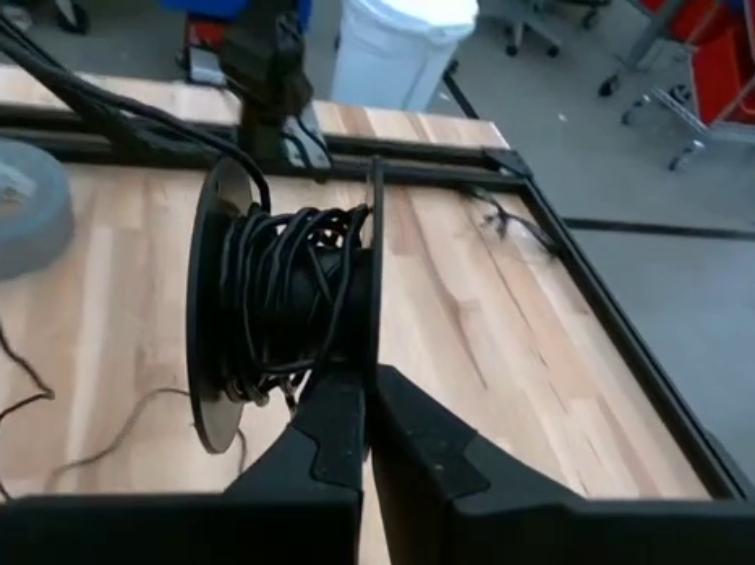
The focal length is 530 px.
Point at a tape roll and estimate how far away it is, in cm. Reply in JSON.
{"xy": [17, 183], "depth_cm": 47.9}
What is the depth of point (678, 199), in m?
2.474
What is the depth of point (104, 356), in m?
0.421
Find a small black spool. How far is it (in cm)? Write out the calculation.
Location: (284, 316)
Edges: (187, 305), (379, 305)
Size in the image = 379 - 187 = 192 px
Real size ~ 4.2 cm
Depth = focal length * real size / size in the image = 530 * 4.2 / 192 = 11.6 cm
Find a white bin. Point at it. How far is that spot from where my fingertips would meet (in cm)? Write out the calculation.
Where the fingertips would meet: pixel (367, 383), depth ~ 10.9 cm
White bin: pixel (402, 34), depth ~ 157.5 cm
Forward = object depth - fingertip depth = 157.5 - 10.9 = 146.6 cm
Right of the fingertips ~ 24.8 cm
Down from the fingertips ~ -80.2 cm
Distance = sqrt(forward**2 + right**2 + down**2) = sqrt(146.6**2 + 24.8**2 + (-80.2)**2) = 168.9 cm
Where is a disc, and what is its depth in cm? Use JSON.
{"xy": [226, 195], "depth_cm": 13.5}
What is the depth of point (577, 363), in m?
0.533
